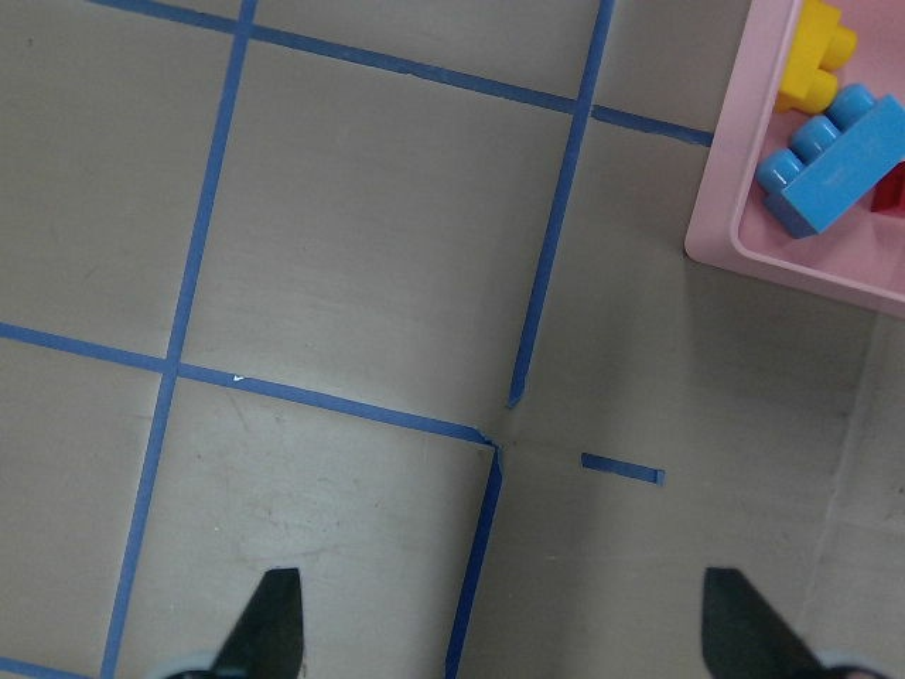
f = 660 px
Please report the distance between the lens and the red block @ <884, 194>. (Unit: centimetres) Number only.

44.1

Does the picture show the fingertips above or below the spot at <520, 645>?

above

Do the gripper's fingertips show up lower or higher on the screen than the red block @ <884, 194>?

lower

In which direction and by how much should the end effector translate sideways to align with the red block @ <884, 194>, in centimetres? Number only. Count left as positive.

-27.4

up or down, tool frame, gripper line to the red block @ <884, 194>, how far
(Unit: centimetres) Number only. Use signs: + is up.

12.5

